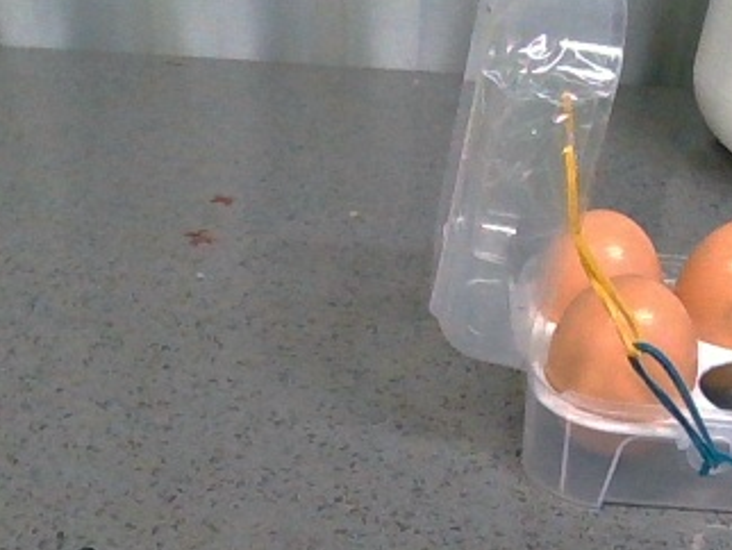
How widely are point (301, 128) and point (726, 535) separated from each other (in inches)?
15.96

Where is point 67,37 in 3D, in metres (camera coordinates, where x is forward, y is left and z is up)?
(0.748, 0.234, 0.184)

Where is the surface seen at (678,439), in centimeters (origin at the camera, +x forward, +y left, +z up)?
(23.6, -8.4, -4.4)

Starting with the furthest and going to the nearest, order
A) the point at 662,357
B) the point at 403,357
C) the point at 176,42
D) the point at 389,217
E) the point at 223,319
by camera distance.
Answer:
1. the point at 176,42
2. the point at 389,217
3. the point at 223,319
4. the point at 403,357
5. the point at 662,357

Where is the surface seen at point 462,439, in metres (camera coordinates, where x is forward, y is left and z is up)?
(0.285, -0.031, -0.053)

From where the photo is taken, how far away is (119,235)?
42.2 centimetres

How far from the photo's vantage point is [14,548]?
23.5cm

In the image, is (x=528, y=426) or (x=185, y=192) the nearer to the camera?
(x=528, y=426)

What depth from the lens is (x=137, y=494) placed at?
0.26m

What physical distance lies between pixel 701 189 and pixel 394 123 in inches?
7.88

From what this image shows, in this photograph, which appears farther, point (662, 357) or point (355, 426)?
point (355, 426)

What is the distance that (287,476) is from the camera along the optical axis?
265mm

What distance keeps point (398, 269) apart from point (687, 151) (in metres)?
0.27

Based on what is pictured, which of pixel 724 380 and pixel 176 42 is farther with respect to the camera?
pixel 176 42

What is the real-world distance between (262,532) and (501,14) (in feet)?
0.48

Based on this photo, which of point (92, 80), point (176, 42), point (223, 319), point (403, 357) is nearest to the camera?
point (403, 357)

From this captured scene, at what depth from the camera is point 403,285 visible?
0.39 m

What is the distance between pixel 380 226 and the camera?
442mm

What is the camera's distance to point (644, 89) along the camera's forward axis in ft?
2.36

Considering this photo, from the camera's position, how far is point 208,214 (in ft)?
1.47

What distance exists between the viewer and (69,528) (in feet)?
0.80

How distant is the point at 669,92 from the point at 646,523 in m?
0.53

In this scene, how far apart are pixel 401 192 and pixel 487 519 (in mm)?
261
